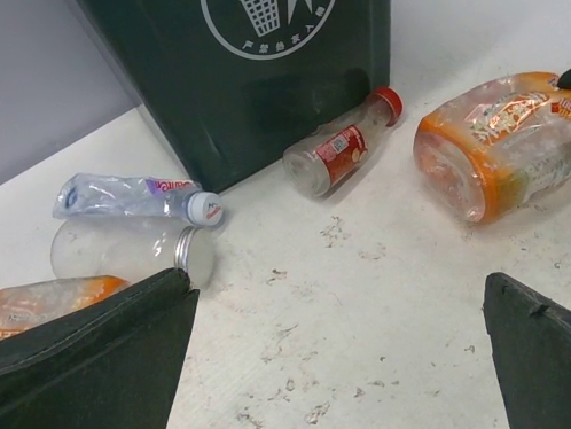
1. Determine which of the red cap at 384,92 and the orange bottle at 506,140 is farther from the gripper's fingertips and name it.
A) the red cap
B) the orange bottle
A
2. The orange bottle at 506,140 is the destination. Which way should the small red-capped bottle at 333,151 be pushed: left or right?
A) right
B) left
A
